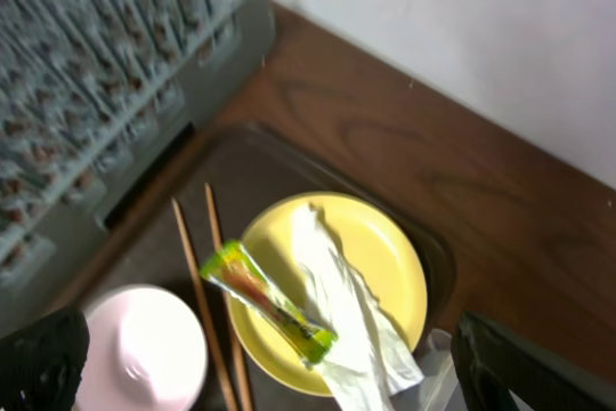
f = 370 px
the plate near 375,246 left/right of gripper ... Right
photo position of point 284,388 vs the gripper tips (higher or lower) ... Lower
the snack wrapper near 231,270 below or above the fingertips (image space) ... Above
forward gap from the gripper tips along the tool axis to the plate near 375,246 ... 25.2 centimetres
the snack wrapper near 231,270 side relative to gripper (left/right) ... Left
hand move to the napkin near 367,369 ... Right: 8.7 centimetres, down: 18.9 centimetres, forward: 15.7 centimetres
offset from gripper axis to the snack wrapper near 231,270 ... Left: 3.3 centimetres, down: 12.9 centimetres
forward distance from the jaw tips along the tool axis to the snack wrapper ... 21.8 centimetres
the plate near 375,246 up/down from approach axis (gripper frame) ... Down: 12.3 centimetres
